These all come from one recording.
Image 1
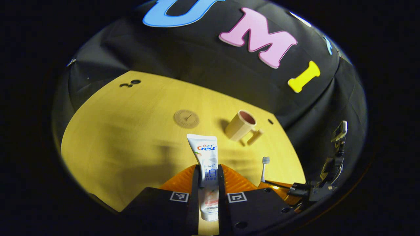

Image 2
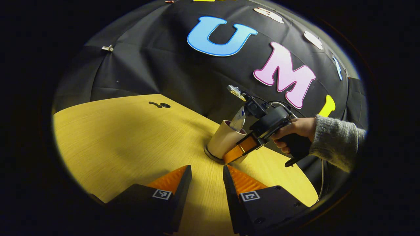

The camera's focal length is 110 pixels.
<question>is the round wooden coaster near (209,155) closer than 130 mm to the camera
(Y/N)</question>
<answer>N</answer>
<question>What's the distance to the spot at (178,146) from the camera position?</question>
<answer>Close to 269 mm.</answer>
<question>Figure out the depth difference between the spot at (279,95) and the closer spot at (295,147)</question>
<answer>Depth difference is 274 mm.</answer>
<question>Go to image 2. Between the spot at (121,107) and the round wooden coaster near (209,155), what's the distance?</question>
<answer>My estimate is 332 mm.</answer>
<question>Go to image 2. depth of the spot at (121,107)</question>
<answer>Depth: 256 mm.</answer>
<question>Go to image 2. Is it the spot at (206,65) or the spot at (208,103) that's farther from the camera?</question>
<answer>The spot at (208,103) is further away.</answer>
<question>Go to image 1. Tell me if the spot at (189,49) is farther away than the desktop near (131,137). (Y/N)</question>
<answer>Y</answer>
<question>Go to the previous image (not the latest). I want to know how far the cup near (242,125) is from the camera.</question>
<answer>Estimated at 326 mm.</answer>
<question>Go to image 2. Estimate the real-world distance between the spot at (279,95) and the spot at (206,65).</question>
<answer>Estimated: 400 mm.</answer>
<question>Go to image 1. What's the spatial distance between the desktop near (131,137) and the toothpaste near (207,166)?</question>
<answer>Straight line: 234 mm.</answer>
